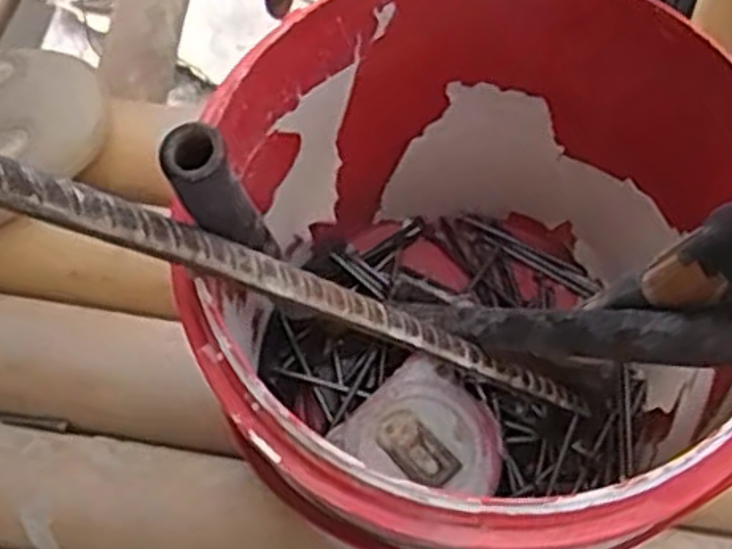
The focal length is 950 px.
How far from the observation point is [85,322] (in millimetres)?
467

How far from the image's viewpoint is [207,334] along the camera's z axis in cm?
26.2

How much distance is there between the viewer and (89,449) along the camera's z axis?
17.33 inches

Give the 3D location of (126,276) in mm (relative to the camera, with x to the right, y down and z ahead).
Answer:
(-120, 1, 474)

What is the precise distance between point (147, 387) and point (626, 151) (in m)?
0.247

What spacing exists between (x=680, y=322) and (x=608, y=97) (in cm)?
10.6

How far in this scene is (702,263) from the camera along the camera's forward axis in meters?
0.249

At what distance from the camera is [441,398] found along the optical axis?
39.3cm

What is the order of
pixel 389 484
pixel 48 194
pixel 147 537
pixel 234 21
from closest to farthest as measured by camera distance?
pixel 48 194 → pixel 389 484 → pixel 147 537 → pixel 234 21

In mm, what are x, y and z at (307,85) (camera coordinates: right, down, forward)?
(-20, -67, 332)

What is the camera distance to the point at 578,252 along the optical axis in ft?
1.480

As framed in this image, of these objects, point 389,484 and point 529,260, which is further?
point 529,260

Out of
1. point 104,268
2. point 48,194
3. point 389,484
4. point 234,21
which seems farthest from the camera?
point 234,21

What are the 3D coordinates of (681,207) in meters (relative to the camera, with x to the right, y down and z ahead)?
(0.116, -0.025, 0.347)

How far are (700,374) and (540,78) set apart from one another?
12.8cm

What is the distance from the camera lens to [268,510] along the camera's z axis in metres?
0.428

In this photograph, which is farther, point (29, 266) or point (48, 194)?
point (29, 266)

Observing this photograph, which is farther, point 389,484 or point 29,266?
point 29,266

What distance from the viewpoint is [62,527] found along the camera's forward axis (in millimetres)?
427

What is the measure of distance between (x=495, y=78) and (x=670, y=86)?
0.074 meters

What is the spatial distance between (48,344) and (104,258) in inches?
1.95

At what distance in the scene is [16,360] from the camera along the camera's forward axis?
46.2cm
